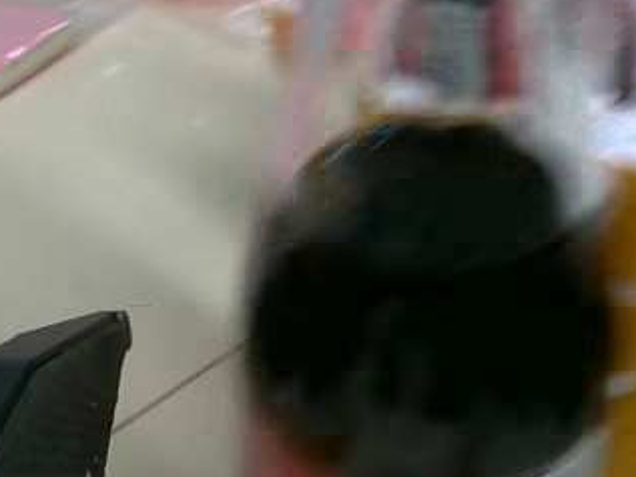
Seen from the camera, the surface at (x=287, y=453) lies at a depth of 95 millimeters.
Measured point to point, the surface at (x=135, y=269) and the surface at (x=151, y=409) are 63 millimeters apart.
Measured from the camera, the surface at (x=15, y=33) is 409 millimeters away.
For the surface at (x=27, y=63) versus the surface at (x=480, y=431), the deeper object is the surface at (x=27, y=63).
The estimated distance from the surface at (x=27, y=63) to the surface at (x=480, y=431) is 356 millimeters.
The direct distance between the surface at (x=500, y=457) and the surface at (x=15, y=33) works out to 388 millimeters.
From the lens, the surface at (x=500, y=457) is about 88 millimeters away.
By my estimate, the surface at (x=135, y=269) is 273 millimeters from the camera.
